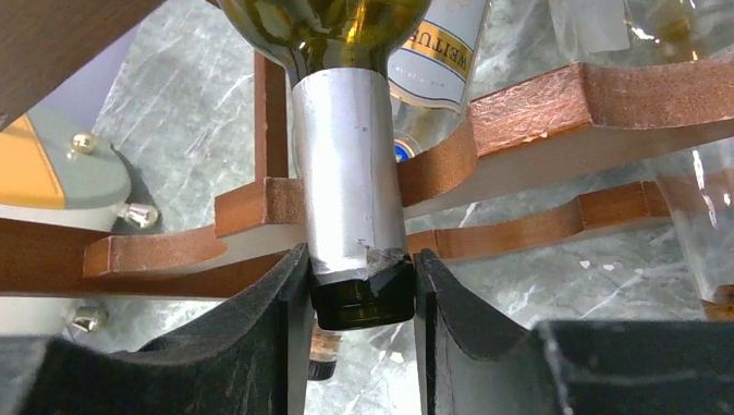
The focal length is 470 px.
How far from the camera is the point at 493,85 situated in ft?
0.904

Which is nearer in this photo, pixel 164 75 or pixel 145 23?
pixel 164 75

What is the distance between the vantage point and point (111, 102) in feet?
1.896

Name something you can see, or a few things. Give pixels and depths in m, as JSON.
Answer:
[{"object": "wine bottle", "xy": [350, 169], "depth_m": 0.129}, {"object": "wine rack", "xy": [570, 102], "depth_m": 0.096}]

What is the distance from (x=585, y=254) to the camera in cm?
23.0

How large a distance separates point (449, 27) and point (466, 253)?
11.2 cm

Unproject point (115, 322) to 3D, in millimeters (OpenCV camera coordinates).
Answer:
(-250, 115, 481)

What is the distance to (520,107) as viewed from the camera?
0.337ft

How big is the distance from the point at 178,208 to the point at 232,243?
0.312m

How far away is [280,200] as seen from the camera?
149 mm

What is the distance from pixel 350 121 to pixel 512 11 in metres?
0.196

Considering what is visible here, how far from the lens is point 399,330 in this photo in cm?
28.6

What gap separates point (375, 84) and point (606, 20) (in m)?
0.116

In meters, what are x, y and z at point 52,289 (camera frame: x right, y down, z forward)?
(-0.132, 0.034, 0.203)

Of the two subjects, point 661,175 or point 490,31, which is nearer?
point 661,175

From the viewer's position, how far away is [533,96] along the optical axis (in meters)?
0.101

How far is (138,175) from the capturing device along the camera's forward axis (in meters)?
0.504

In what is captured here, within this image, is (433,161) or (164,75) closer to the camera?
(433,161)
